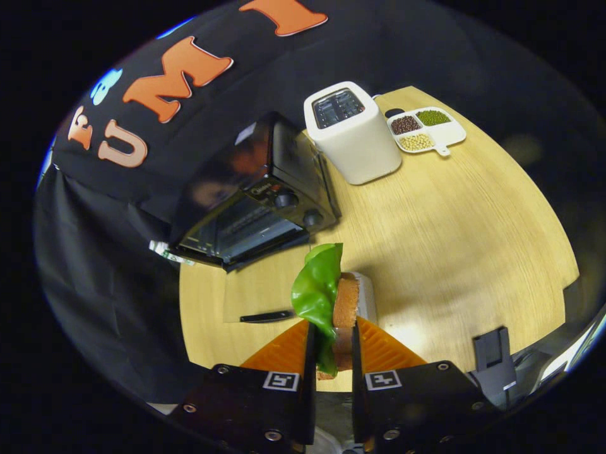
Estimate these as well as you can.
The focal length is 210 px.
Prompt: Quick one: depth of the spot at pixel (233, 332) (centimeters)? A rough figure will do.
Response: approximately 44 cm

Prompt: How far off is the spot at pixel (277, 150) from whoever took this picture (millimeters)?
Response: approximately 287 mm

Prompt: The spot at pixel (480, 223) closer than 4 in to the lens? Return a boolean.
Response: false

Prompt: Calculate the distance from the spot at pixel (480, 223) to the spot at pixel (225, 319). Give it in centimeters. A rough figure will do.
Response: approximately 61 cm

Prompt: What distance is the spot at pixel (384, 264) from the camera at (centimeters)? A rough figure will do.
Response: approximately 31 cm

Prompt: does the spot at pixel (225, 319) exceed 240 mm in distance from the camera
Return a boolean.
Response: true

